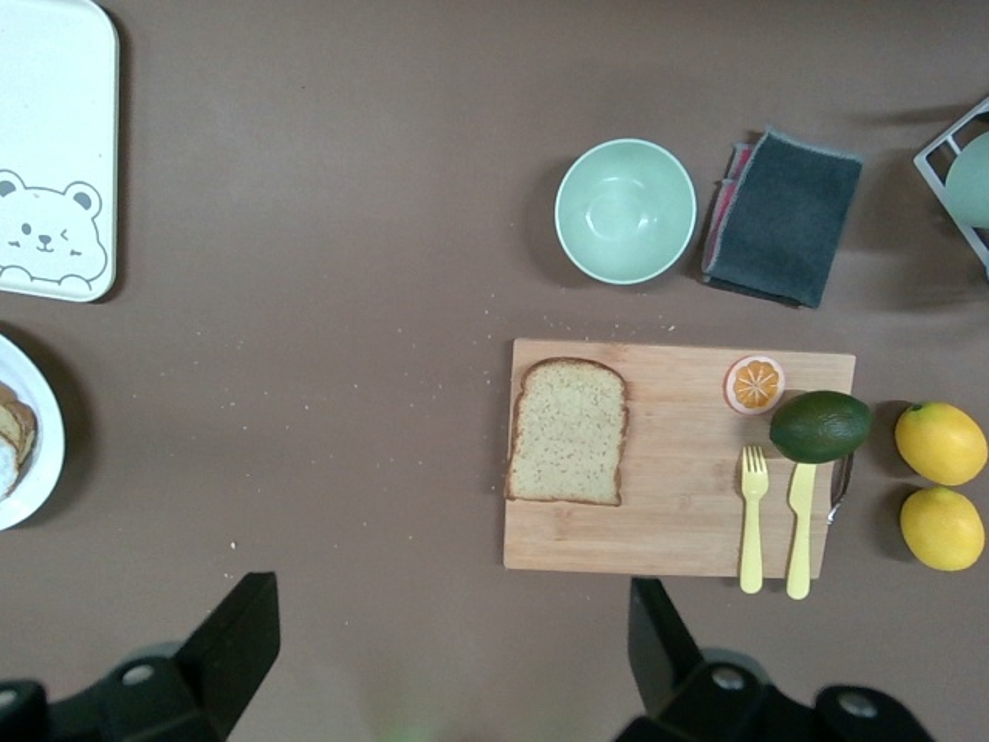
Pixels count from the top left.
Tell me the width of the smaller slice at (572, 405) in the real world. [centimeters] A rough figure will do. Approximately 11 centimetres
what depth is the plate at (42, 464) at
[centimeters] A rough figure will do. Approximately 58 centimetres
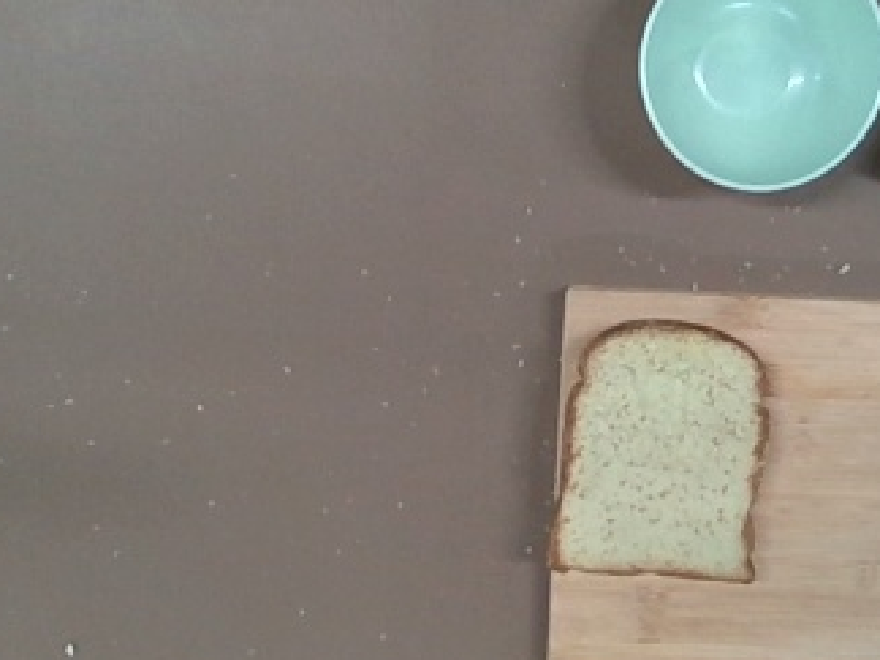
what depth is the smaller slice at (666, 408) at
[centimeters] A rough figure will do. Approximately 58 centimetres
